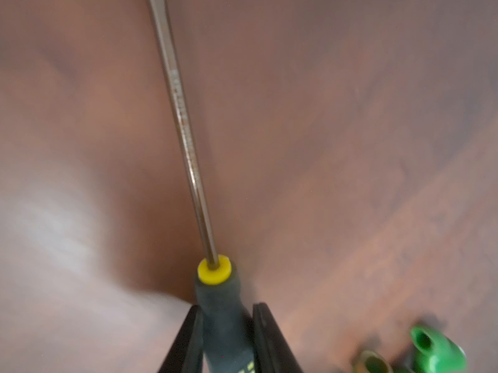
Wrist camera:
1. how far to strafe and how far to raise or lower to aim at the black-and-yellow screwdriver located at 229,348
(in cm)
0.1cm left, 0.3cm down
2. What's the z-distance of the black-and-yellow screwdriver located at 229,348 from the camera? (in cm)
about 8.4cm
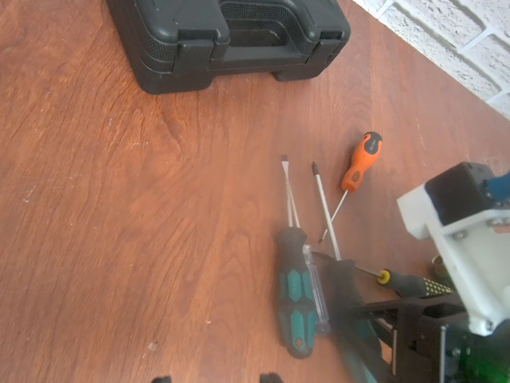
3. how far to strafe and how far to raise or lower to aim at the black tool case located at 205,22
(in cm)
1.0cm left, 11.9cm up
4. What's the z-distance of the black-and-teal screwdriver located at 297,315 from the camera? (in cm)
about 22.3cm
